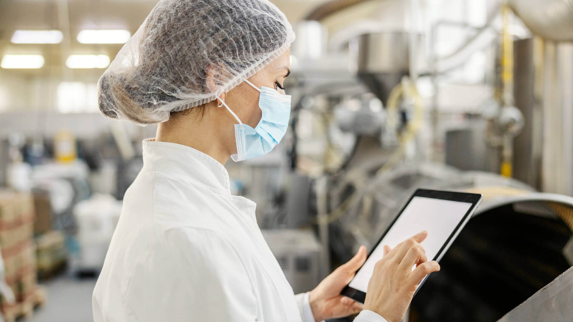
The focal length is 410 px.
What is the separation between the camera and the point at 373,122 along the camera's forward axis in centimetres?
252

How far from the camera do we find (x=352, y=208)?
2463mm

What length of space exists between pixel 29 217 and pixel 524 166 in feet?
10.9

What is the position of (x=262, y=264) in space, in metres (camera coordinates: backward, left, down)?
(-0.67, 0.04, 0.17)

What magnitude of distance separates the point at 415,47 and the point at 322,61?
663mm

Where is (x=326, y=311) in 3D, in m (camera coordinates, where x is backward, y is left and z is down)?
(-0.90, -0.09, 0.33)

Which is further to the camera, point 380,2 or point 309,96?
point 380,2

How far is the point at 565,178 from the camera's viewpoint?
1685 millimetres

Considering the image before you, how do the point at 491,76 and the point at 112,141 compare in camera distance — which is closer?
the point at 491,76

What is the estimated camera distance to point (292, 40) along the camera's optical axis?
82cm

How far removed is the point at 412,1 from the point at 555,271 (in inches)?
107

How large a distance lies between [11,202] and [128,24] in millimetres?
2659

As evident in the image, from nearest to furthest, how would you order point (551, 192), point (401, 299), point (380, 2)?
point (401, 299)
point (551, 192)
point (380, 2)

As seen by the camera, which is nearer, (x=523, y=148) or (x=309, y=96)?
(x=523, y=148)

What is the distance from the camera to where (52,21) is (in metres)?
3.92

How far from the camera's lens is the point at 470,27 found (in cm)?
254

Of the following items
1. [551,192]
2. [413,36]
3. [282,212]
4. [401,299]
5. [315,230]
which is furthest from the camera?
[282,212]

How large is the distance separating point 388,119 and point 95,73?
2.96m

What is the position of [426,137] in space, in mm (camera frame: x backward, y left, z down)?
(-5066, -1732, -290)

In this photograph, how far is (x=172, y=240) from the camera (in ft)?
1.88

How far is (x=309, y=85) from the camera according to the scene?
289 cm

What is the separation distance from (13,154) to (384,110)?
10.3 ft

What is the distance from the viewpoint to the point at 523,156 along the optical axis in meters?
2.00
